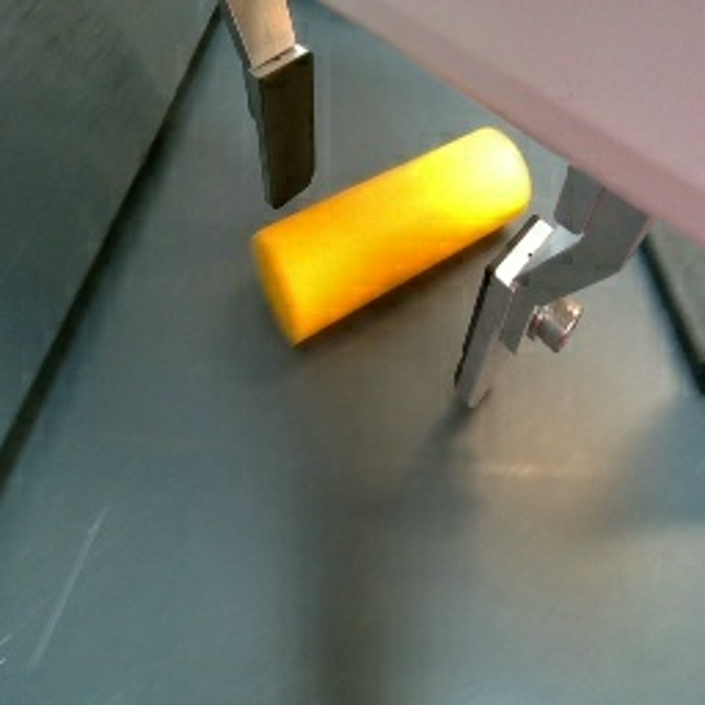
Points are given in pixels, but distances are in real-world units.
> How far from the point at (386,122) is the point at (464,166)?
7.0 cm
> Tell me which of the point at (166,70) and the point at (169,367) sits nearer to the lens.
The point at (169,367)
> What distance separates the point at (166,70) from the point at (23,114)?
7.6 cm
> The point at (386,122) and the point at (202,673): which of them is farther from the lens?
The point at (386,122)
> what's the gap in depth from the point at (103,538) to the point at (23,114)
3.0 cm
